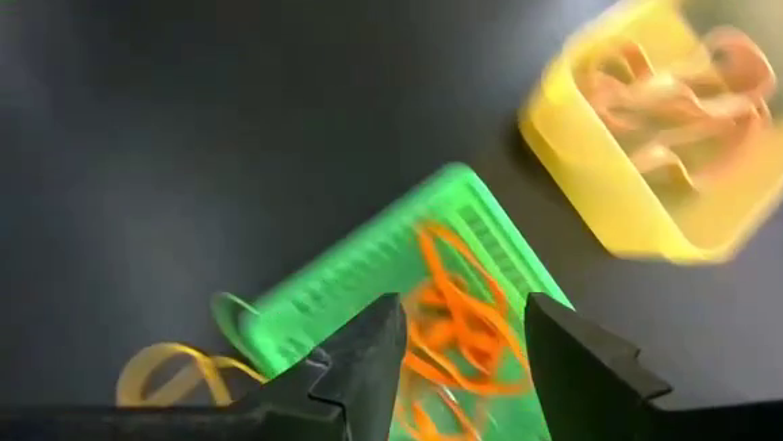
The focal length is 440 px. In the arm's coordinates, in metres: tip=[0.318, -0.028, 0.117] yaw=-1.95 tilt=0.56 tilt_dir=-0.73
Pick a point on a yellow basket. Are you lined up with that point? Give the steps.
Yellow basket: at (651, 218)
Where the gripper would land: (400, 313)
Offset right in the picture ≈ 0.114 m
Offset up in the picture ≈ 0.046 m
Picture right, in the arm's axes = (cos(yaw), sin(yaw)) = (cos(-1.95), sin(-1.95)) = (-0.370, -0.929)
Picture up, in the arm's axes = (-sin(yaw), cos(yaw)) = (0.929, -0.370)
Move = offset right · picture right + offset up · picture up = 0.114 · (-0.370, -0.929) + 0.046 · (0.929, -0.370) = (0.001, -0.123) m
Goal = tip + move = (0.318, -0.028) + (0.001, -0.123) = (0.319, -0.151) m
Length of the move = √(0.001² + (-0.123)²) = 0.123 m
Lined up (within 0.02 m)? 0.123 ≥ 0.02, so no
